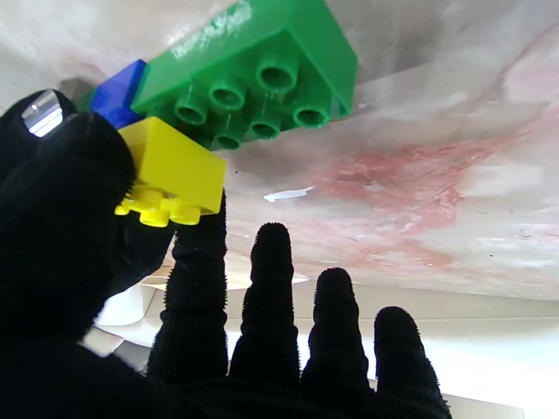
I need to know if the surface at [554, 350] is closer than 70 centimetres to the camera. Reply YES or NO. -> YES
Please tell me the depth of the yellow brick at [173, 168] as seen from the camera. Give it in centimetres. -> 9.4 centimetres
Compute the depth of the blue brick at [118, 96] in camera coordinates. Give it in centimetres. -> 10.2 centimetres
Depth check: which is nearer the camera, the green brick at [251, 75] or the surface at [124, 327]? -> the green brick at [251, 75]
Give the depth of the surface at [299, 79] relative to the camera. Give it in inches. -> 3.2 inches
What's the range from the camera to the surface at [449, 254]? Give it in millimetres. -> 274 millimetres
